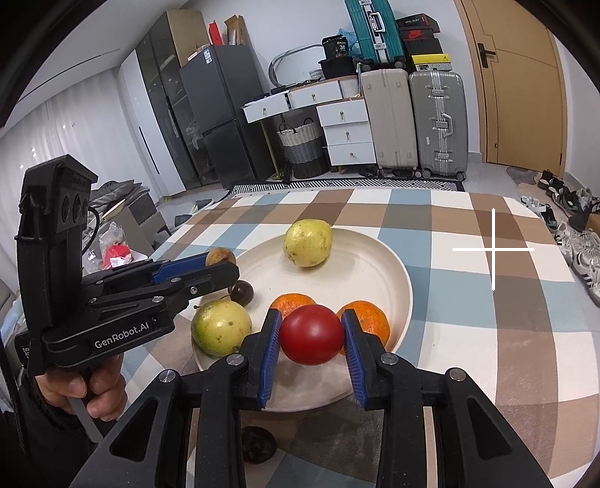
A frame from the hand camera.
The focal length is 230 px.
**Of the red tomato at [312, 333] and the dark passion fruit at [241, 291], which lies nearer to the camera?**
red tomato

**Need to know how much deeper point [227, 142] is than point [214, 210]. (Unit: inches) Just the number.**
56.6

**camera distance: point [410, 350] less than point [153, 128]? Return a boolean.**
true

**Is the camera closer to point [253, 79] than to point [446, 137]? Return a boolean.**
false

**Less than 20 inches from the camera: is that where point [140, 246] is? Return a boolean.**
false

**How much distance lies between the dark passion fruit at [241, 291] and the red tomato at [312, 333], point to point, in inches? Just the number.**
6.0

